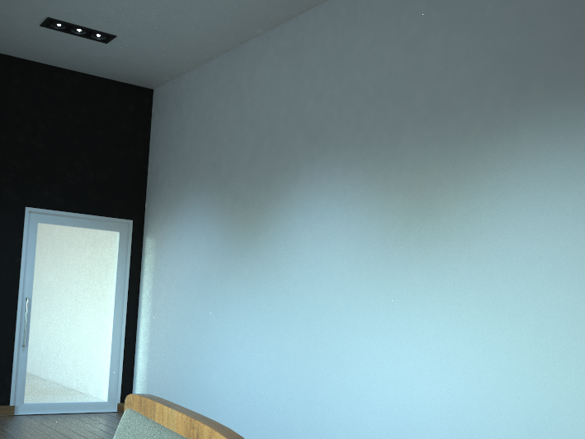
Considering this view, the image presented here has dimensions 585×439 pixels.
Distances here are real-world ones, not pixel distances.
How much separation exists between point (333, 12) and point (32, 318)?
14.5ft

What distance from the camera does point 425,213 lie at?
476cm

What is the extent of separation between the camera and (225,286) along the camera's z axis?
672 cm

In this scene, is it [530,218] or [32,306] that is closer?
[530,218]

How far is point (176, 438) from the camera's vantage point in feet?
2.62

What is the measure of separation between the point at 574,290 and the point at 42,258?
5.67 m

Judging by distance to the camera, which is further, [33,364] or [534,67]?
[33,364]

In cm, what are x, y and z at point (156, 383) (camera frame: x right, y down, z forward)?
(-145, 175, 767)

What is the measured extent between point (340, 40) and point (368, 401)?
2.73 meters

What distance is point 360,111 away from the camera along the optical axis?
213 inches

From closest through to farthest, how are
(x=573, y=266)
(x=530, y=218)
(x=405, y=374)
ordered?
(x=573, y=266), (x=530, y=218), (x=405, y=374)

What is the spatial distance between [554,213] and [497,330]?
0.73m

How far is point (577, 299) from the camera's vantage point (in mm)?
3785

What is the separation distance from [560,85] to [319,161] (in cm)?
213

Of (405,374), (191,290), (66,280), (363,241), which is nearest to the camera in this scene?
(405,374)

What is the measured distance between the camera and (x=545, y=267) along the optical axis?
3966 mm

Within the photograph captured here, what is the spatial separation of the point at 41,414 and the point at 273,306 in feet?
10.4

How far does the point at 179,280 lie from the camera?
750 centimetres

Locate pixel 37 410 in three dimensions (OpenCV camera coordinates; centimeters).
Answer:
(-268, 201, 751)

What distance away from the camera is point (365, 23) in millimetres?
5497

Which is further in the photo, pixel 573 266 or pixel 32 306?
pixel 32 306

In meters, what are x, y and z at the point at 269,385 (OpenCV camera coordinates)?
(-0.19, 1.37, 5.95)

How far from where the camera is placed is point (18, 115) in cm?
765
